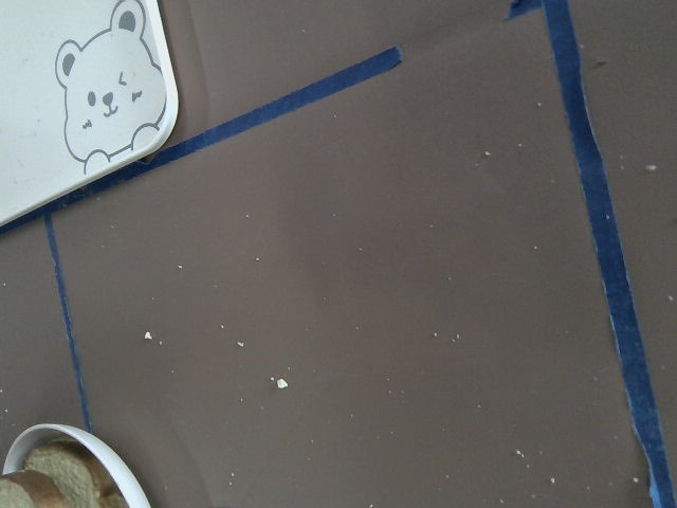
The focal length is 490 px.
What's the camera depth reading for the spot at (x=17, y=137)?
1: 0.414 metres 2: 0.886 metres
1: 0.414 metres
Which one is farther, camera-wise: the spot at (x=470, y=176) or the spot at (x=361, y=411)?
1: the spot at (x=361, y=411) 2: the spot at (x=470, y=176)
1: the spot at (x=361, y=411)
Tell me by how much the spot at (x=141, y=47) is farther from the camera than the spot at (x=492, y=300).
1: 0.039 metres 2: 0.099 metres 3: 0.062 metres
2: 0.099 metres
The spot at (x=400, y=95) — depth?
1: 0.250 metres 2: 0.055 metres 3: 0.118 metres 4: 0.530 metres
1: 0.250 metres
